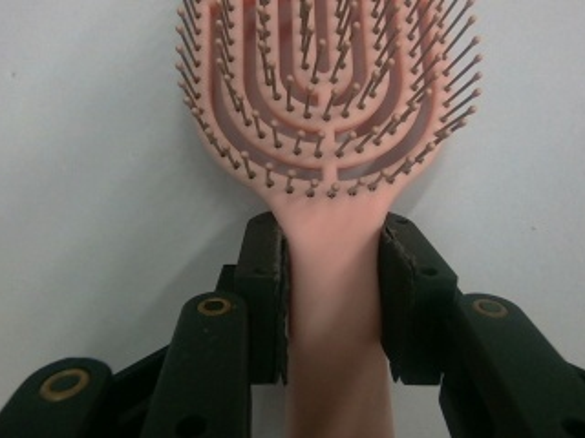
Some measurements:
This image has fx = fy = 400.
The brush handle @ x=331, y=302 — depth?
Roughly 85mm.
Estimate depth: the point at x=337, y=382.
Roughly 84mm.
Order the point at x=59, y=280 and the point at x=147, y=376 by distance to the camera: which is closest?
The point at x=147, y=376.
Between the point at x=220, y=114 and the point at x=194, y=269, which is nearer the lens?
The point at x=220, y=114.
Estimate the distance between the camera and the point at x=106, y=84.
Roughly 118mm.
